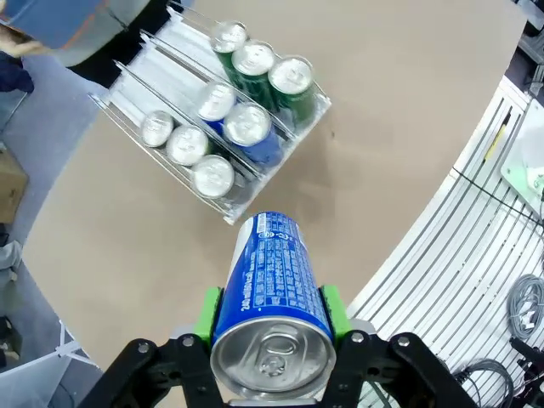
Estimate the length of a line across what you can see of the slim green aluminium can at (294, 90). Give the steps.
True span ~ 4.7 cm
Edge pixels: (275, 95), (314, 85)
Apparent span = sqrt((314 - 275)**2 + (95 - 85)**2) = 40 px
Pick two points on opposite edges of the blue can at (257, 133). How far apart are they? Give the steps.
True span ~ 4.7 cm
Edge pixels: (243, 150), (270, 118)
Apparent span = sqrt((270 - 243)**2 + (150 - 118)**2) = 42 px
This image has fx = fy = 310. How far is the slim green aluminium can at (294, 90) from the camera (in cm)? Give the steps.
Depth = focal length * true span / apparent span = 310 * 4.7 / 40 = 36.4 cm
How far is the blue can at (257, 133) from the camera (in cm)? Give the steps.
Depth = focal length * true span / apparent span = 310 * 4.7 / 42 = 34.7 cm
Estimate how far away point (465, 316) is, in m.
0.528
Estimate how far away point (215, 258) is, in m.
0.477
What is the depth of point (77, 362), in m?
1.460
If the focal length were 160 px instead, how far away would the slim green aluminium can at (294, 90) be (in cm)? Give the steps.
Depth = focal length * true span / apparent span = 160 * 4.7 / 40 = 18.8 cm
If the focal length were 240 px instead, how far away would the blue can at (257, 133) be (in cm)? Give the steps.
Depth = focal length * true span / apparent span = 240 * 4.7 / 42 = 26.9 cm
